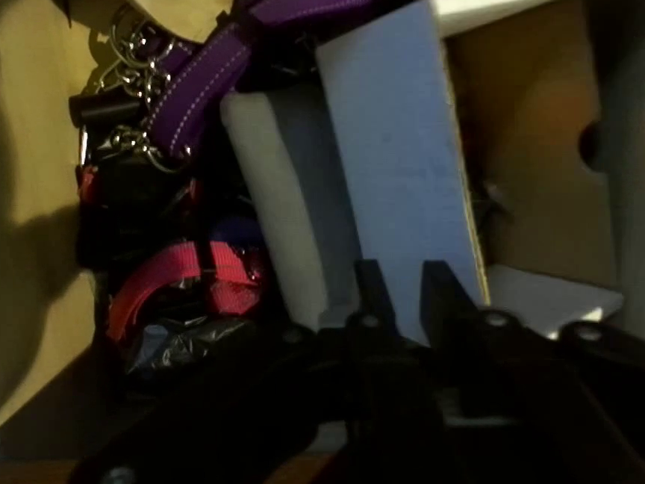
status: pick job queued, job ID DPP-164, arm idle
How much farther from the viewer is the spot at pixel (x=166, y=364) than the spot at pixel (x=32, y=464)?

The front-to-back separation from the spot at pixel (x=32, y=464) back to the spot at pixel (x=166, y=364) is 4 in.

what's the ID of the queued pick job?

DPP-164

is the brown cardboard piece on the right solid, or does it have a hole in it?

It has a round hole

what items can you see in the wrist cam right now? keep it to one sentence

A purple strap with metal rings and chain, a pinkish-red strap, a pale folded-looking item, a light blue-grey panel, a brown cardboard piece and the dark gripper.

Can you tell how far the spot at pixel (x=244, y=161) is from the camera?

The spot at pixel (x=244, y=161) has a depth from the camera of 11 in.

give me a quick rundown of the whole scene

The camera looks down into a cluttered, dimly lit container. Straps with metal hardware and dark items are piled on the left, while a pale item, a blue-grey panel and brown cardboard sit in the middle and right. The dark gripper covers much of the bottom of the view.

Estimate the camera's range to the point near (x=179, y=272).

The camera is separated from the point near (x=179, y=272) by 12 in.

